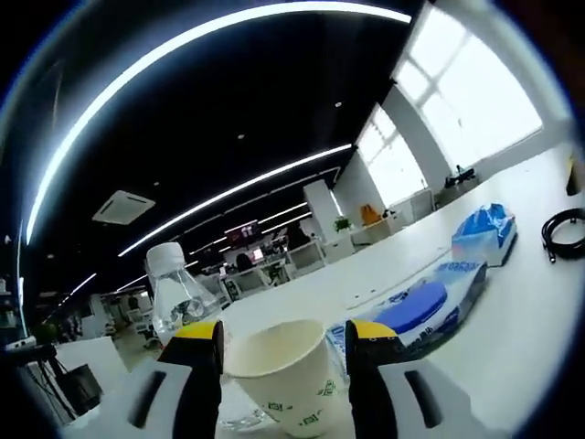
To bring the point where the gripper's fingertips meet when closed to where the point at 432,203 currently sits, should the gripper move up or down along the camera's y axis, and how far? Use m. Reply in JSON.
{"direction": "up", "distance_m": 0.409}

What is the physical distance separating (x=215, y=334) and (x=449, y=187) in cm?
263.2

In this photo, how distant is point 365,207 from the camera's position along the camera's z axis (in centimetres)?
325.0

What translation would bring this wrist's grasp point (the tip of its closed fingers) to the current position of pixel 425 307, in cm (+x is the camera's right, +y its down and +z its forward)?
(14.9, 3.1, 3.4)

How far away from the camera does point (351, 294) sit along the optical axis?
1.290 feet

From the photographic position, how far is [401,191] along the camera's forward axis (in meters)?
3.316

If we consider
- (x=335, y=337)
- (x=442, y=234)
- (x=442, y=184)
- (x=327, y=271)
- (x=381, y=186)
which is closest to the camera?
(x=335, y=337)

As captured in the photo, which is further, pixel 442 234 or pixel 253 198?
pixel 253 198

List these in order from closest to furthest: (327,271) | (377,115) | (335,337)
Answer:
(335,337), (327,271), (377,115)

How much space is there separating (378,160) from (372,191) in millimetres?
935

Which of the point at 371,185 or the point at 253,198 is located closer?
the point at 371,185

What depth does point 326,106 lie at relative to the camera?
2.877 metres

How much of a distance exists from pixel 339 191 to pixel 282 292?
16.962ft

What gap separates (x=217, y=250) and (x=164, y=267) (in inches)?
180.54

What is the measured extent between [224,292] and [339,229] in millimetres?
2351

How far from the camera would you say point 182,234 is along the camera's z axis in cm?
468.7

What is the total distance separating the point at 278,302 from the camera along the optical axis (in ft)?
1.955

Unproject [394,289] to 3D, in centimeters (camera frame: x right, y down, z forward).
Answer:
(18.9, 10.4, 30.2)

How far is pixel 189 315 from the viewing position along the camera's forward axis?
4.44 inches

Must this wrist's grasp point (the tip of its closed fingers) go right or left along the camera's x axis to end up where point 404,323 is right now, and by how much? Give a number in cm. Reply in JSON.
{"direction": "right", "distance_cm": 12.1}

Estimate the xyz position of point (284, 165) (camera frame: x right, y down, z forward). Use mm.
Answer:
(-104, -1451, 4069)

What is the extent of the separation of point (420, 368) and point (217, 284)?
2805 mm

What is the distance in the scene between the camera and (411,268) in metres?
0.352

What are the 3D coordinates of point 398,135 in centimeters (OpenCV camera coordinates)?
(189.9, -165.9, 266.6)

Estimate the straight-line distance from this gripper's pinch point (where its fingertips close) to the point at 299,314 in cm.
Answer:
31.5

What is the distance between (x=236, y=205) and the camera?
514.9cm

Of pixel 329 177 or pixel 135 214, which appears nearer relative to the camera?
pixel 135 214
